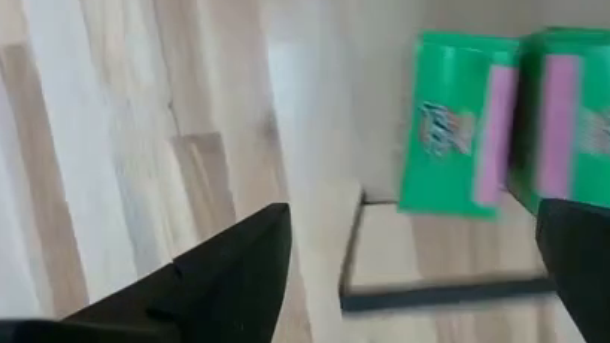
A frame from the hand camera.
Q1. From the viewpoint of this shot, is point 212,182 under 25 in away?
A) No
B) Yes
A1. B

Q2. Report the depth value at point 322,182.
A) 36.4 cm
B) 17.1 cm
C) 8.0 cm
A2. A

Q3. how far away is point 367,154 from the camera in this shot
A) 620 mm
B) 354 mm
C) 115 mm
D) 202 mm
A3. B

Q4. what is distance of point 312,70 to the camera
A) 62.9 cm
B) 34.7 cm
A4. B

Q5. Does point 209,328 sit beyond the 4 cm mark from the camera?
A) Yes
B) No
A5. A

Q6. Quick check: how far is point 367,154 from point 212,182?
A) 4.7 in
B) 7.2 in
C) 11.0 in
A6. A

